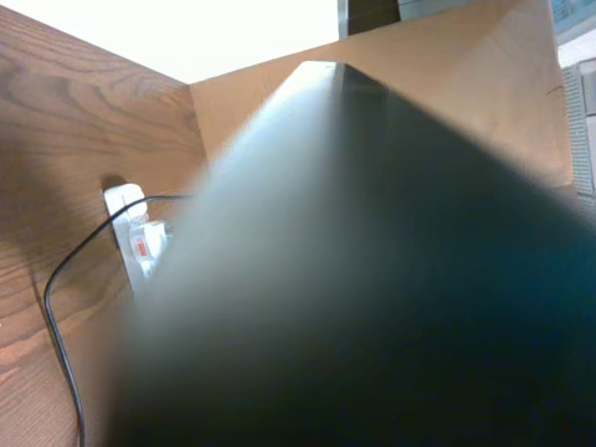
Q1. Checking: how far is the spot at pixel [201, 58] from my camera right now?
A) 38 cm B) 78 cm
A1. B)

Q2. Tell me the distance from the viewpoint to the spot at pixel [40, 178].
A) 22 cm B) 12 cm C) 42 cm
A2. C)

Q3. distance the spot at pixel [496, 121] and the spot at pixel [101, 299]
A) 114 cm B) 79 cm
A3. B)

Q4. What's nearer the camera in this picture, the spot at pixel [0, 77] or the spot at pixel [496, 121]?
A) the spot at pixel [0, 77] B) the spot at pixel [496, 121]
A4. A)

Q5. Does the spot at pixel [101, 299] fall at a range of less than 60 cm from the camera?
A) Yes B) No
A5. A)

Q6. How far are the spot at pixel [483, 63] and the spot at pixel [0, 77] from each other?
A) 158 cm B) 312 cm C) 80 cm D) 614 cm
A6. C)

